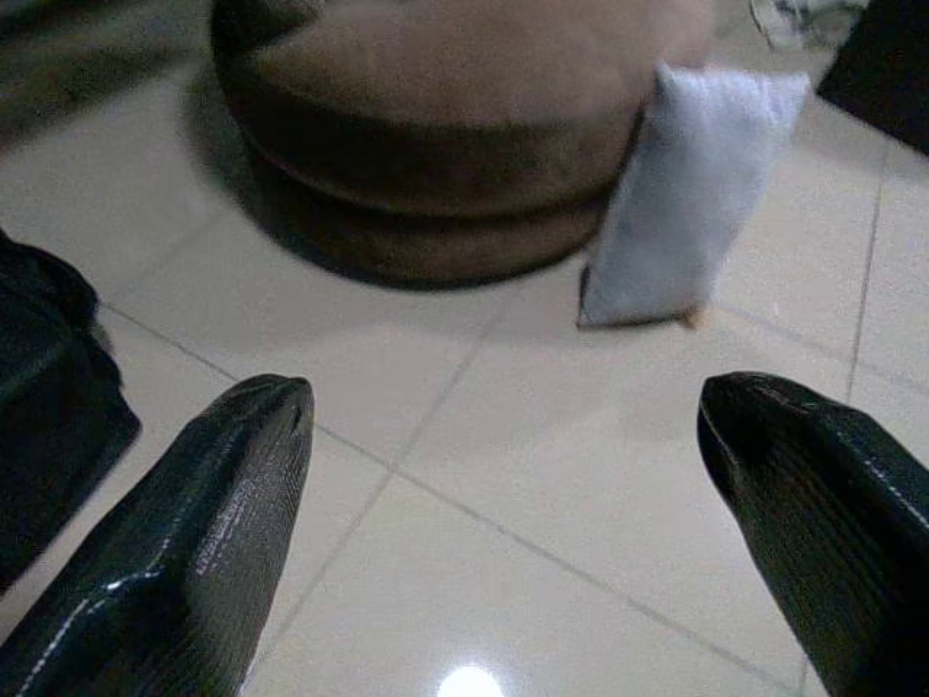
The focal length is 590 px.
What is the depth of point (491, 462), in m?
0.85
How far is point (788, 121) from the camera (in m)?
0.84
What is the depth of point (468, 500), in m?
0.82
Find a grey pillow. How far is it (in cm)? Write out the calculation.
Pixel: (685, 196)
Opposite edges: (642, 323), (737, 71)
Apparent size = sqrt((737 - 642)^2 + (323 - 71)^2) = 269 px
True size: about 39.2 cm
Depth = focal length * true size / apparent size = 590 * 39.2 / 269 = 86.0 cm
